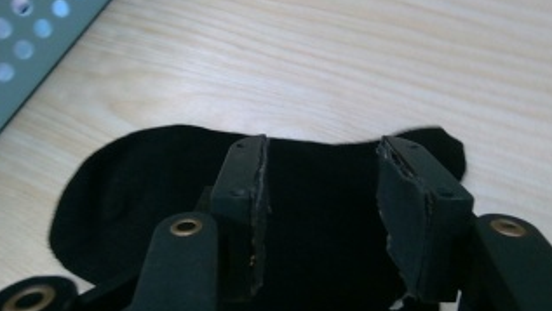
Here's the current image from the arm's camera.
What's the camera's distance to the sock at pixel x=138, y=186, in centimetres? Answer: Maybe 17.5 centimetres.
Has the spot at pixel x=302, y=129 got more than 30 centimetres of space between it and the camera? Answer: No
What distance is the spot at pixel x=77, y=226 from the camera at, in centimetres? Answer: Roughly 17.2 centimetres.
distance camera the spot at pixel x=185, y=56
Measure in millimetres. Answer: Roughly 209 millimetres.
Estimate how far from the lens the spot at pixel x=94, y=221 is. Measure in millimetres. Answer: 172 millimetres from the camera.
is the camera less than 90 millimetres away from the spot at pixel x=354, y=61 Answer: No
